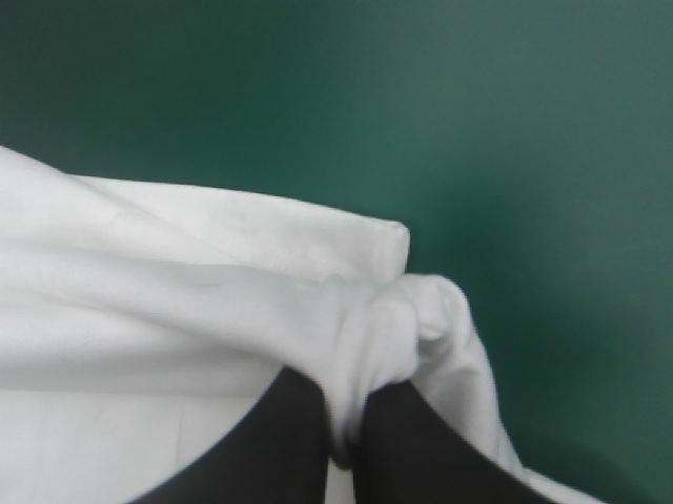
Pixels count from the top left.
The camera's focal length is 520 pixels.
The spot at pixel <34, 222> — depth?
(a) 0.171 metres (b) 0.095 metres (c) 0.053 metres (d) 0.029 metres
(a)

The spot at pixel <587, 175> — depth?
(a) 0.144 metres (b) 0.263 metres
(a)

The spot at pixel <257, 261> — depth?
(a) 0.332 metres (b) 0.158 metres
(b)

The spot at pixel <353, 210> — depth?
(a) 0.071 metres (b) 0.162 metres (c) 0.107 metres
(b)

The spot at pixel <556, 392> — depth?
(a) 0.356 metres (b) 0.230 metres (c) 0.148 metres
(c)

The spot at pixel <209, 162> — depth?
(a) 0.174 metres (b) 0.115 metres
(a)

